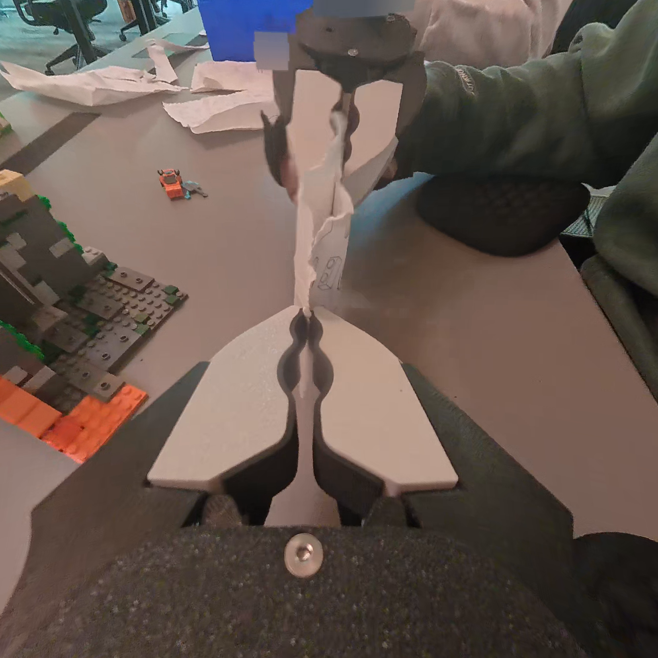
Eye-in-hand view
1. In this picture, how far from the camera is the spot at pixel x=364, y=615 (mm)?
43 mm
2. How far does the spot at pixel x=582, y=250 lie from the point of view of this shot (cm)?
36.9 cm
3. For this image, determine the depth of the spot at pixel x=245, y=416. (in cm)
7.6 cm
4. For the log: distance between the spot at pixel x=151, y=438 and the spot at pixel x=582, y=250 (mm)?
448 mm
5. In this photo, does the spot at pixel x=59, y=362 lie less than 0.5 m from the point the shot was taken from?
yes
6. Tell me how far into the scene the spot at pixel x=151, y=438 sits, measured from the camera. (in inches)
2.7 in
